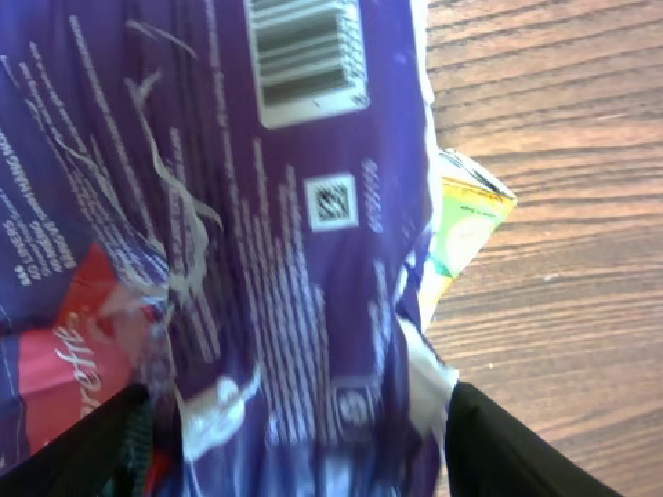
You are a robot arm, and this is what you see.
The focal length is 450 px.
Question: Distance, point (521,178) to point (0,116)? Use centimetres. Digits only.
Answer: 19.4

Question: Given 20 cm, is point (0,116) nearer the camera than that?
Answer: yes

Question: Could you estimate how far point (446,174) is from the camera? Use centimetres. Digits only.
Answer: 13.2

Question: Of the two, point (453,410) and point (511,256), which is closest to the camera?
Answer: point (453,410)

